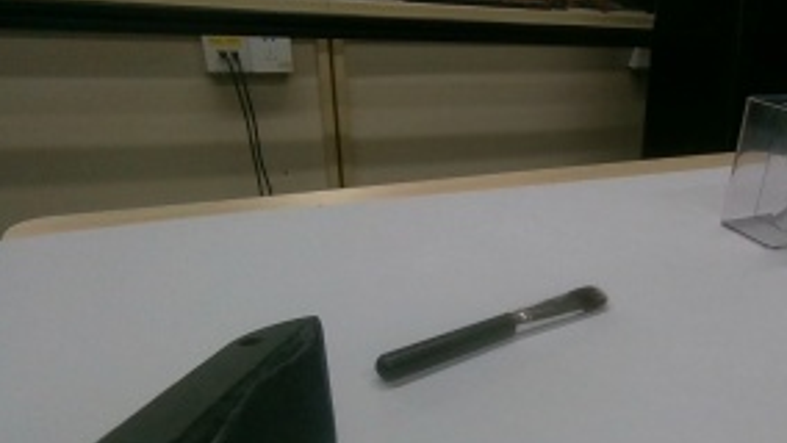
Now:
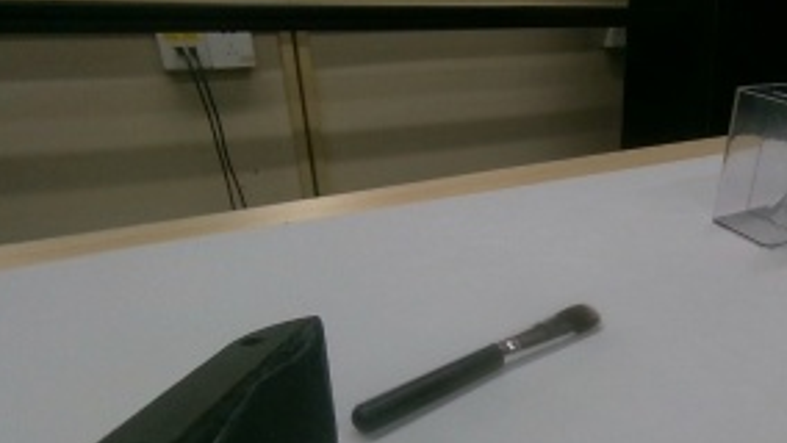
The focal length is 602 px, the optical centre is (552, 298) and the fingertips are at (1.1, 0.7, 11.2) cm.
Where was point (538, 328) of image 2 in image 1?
[549, 303]
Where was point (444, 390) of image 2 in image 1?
[460, 350]
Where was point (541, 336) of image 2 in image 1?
[552, 310]
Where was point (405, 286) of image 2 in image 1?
[426, 263]
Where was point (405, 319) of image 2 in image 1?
[425, 290]
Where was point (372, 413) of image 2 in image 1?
[394, 363]
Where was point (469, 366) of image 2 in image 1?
[484, 331]
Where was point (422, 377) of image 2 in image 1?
[440, 336]
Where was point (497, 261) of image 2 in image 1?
[514, 247]
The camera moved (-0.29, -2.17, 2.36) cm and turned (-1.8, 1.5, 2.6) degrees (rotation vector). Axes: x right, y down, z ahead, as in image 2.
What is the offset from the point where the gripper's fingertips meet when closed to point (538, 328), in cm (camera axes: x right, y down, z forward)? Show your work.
Match in image 1: (549, 303)
Lens distortion: small
With the camera's turn undone = (549, 303) rotated by (1.8, -1.5, -2.6) degrees = (533, 285)
Disparity in y = 285 − 328 = -43 px
Pixels from centre = 285 − 298 = -13 px
Depth = (focal length × move down − pixels from centre × move ahead) / disparity = (602 × (-2.17) − (-13) × 2.36) / (-43) = (-1306.34 − (-30.68)) / (-43) = -1275.66 / (-43) = 29.7 cm
Right of the camera = (x − centre x) × depth / focal length = (538 − 552) × 29.7 / 602 = -0.7 cm
Down from the camera = (y − centre y) × depth / focal length = (328 − 298) × 29.7 / 602 = 1.5 cm
From the fingertips = (right, down, depth) − fingertips = (-0.7, 1.5, 29.7) − (1.1, 0.7, 11.2) = (-1.8, 0.8, 18.5) cm
Is that point where the fingertips would close? no
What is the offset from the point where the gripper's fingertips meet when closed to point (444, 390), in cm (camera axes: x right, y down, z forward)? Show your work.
Match in image 1: (460, 350)
Lens distortion: small
With the camera's turn undone = (460, 350) rotated by (1.8, -1.5, -2.6) degrees = (446, 336)
Disparity in y = 336 − 390 = -54 px
Pixels from centre = 336 − 298 = 38 px
Depth = (focal length × move down − pixels from centre × move ahead) / disparity = (602 × (-2.17) − 38 × 2.36) / (-54) = (-1306.34 − 89.68) / (-54) = -1396.02 / (-54) = 25.9 cm
Right of the camera = (x − centre x) × depth / focal length = (444 − 552) × 25.9 / 602 = -4.6 cm
Down from the camera = (y − centre y) × depth / focal length = (390 − 298) × 25.9 / 602 = 4.0 cm
From the fingertips = (right, down, depth) − fingertips = (-4.6, 4.0, 25.9) − (1.1, 0.7, 11.2) = (-5.7, 3.3, 14.7) cm
Is that point where the fingertips would close? no
